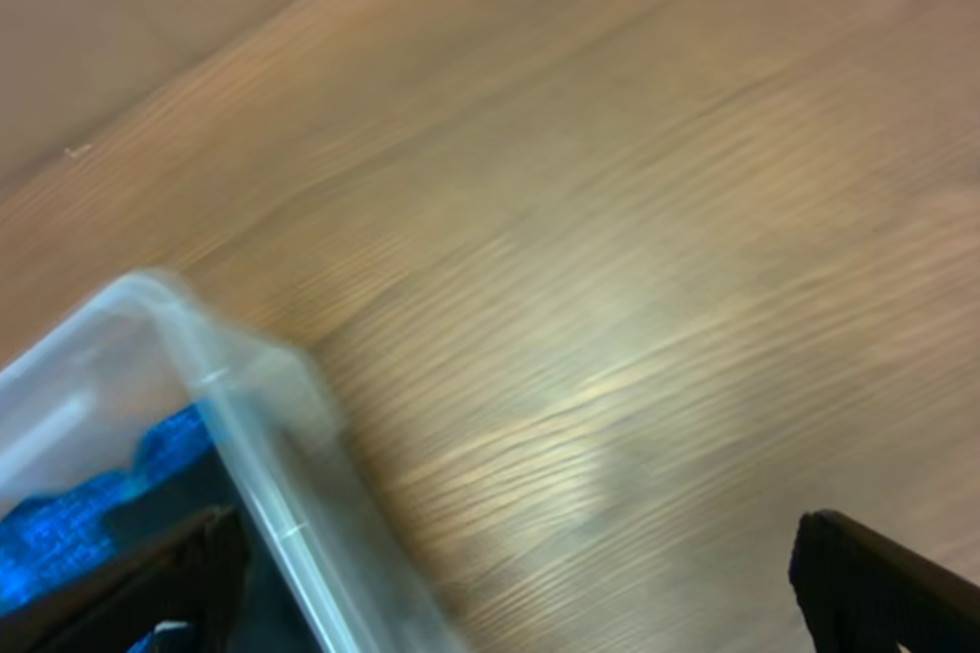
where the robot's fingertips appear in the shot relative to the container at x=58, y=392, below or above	below
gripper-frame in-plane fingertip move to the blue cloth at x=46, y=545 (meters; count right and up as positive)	(-0.279, -0.189)
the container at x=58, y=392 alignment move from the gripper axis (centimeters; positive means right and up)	(-25.5, -9.7)
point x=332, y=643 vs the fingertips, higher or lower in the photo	lower
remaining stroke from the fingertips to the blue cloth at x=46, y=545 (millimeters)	184
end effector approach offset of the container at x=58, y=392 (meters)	0.203
